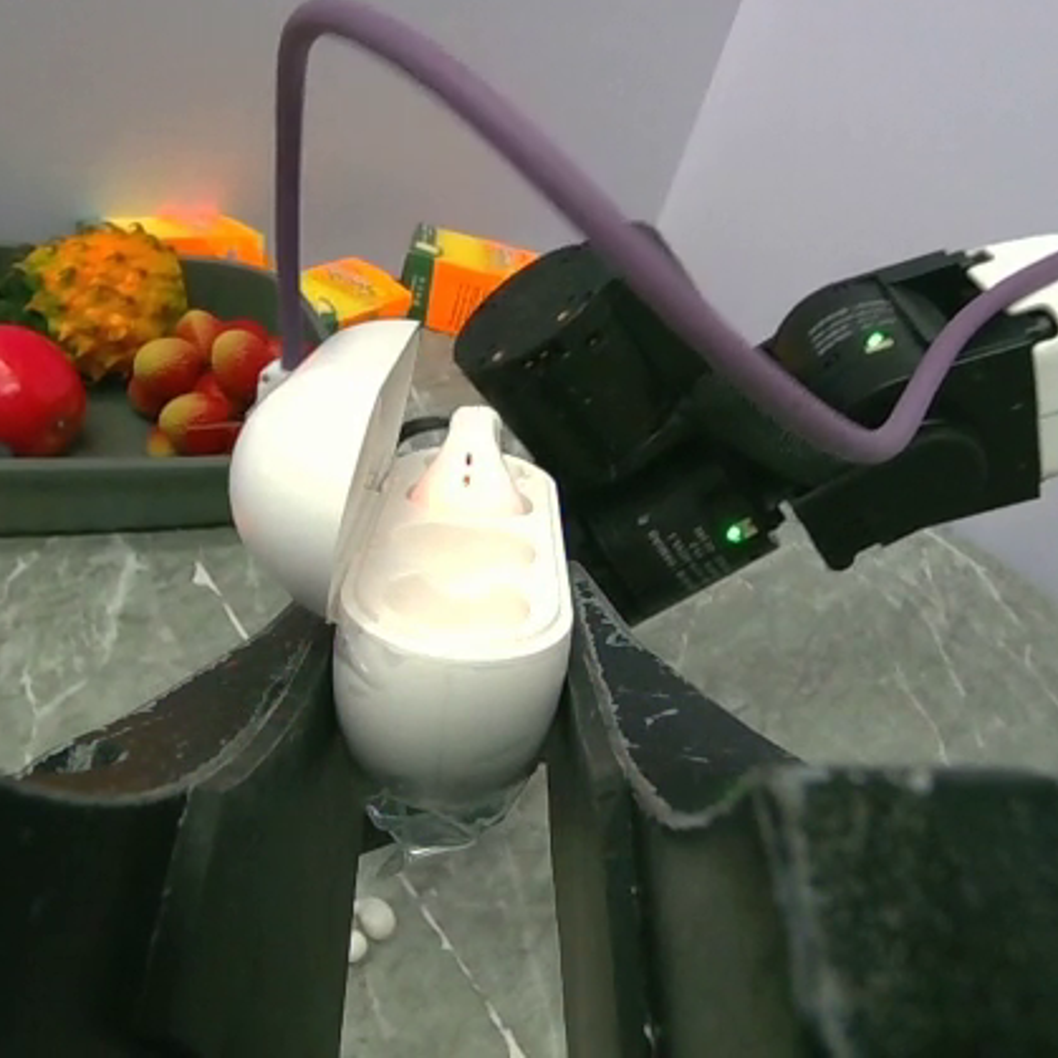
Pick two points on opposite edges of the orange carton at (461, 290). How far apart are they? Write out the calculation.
Physical size ≈ 8.9 cm
Endpoints: (450, 334), (476, 239)
Size in pixels = √((476 − 450)² + (334 − 239)²) = 98 px
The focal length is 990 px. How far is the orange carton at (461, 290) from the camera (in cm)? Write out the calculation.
Depth = focal length × physical size / size in pixels = 990 × 8.9 / 98 = 89.9 cm
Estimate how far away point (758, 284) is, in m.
1.01
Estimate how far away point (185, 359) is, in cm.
61.0
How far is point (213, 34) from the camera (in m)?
0.72
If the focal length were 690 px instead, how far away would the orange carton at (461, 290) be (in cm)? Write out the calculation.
Depth = focal length × physical size / size in pixels = 690 × 8.9 / 98 = 62.7 cm
